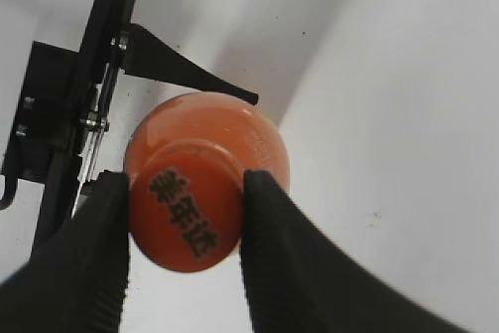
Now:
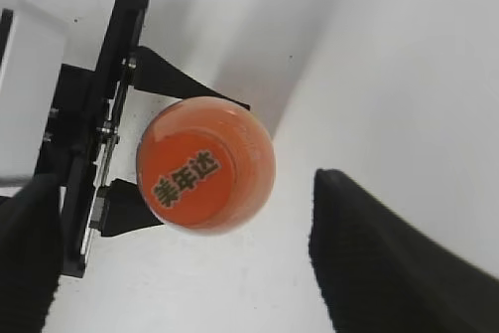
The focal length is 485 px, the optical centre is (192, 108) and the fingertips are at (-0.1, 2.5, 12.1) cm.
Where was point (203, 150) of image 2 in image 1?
[204, 172]
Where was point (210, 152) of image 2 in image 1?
[213, 175]
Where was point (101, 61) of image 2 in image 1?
[86, 40]
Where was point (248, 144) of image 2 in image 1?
[260, 158]
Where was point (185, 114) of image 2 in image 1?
[183, 117]
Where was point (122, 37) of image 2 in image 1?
[111, 13]
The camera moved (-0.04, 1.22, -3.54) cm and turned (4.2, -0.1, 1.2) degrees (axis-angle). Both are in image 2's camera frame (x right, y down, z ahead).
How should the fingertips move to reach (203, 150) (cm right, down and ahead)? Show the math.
Match in image 1: (204, 172)
Lens distortion: small
Without the rotation = (204, 172) rotated by (-4.2, 0.1, -1.2) degrees = (207, 208)
Disparity in y = 208 - 150 = 58 px
Pixels from centre = 208 - 108 = 100 px
Depth = (focal length × move down - pixels from centre × move ahead) / disparity = (485 × 1.22 - 100 × (-3.54)) / 58 = (591.7 - (-354)) / 58 = 945.7 / 58 = 16.3 cm
Right of the camera = (x - centre x) × depth / focal length = (203 - 192) × 16.3 / 485 = 0.4 cm
Down from the camera = (y - centre y) × depth / focal length = (150 - 108) × 16.3 / 485 = 1.4 cm
Offset = (right, down, depth) - fingertips = (0.4, 1.4, 16.3) - (-0.1, 2.5, 12.1) = (0.5, -1.1, 4.2) cm
If I closed now, would that point be between the fingertips? no
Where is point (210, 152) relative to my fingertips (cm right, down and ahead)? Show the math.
Match in image 1: (213, 175)
Lens distortion: small
Without the rotation = (213, 175) rotated by (-4.2, 0.1, -1.2) degrees = (216, 211)
Disparity in y = 211 - 152 = 59 px
Pixels from centre = 211 - 108 = 103 px
Depth = (focal length × move down - pixels from centre × move ahead) / disparity = (485 × 1.22 - 103 × (-3.54)) / 59 = (591.7 - (-364.62)) / 59 = 956.32 / 59 = 16.2 cm
Right of the camera = (x - centre x) × depth / focal length = (210 - 192) × 16.2 / 485 = 0.6 cm
Down from the camera = (y - centre y) × depth / focal length = (152 - 108) × 16.2 / 485 = 1.5 cm
Offset = (right, down, depth) - fingertips = (0.6, 1.5, 16.2) - (-0.1, 2.5, 12.1) = (0.7, -1.0, 4.1) cm
If I closed now, would that point be between the fingertips? no
